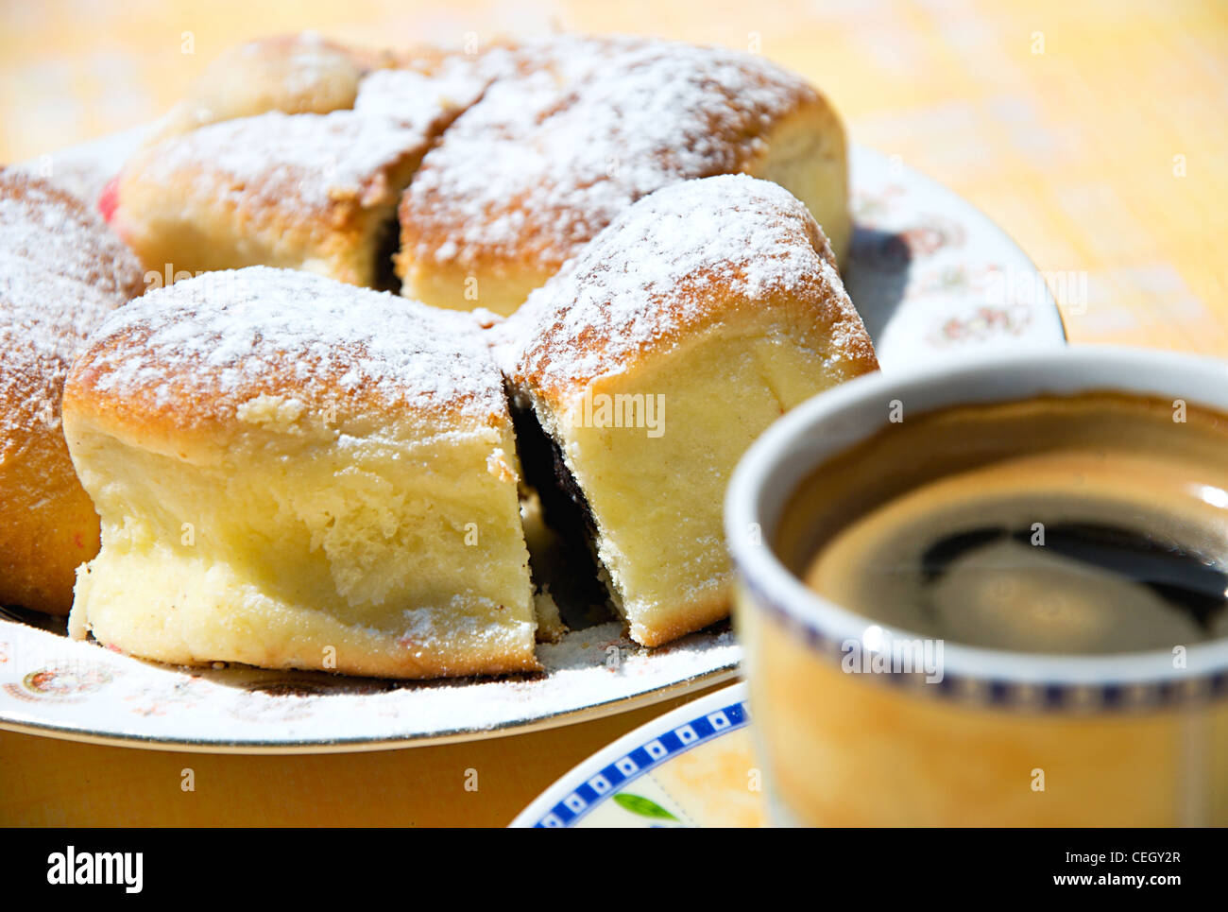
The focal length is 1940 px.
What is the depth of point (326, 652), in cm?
29.3
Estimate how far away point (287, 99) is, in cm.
40.4
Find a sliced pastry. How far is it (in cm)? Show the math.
Position in the image: (299, 481)
Edge pixels: (68, 388), (528, 576)
Size in the image = √((528 - 68)² + (576 - 388)²) = 497 px
True size ≈ 7.6 cm
Distance from the camera = focal length · true size / size in the image = 1940 · 7.6 / 497 = 29.7 cm
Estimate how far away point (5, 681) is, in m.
0.29
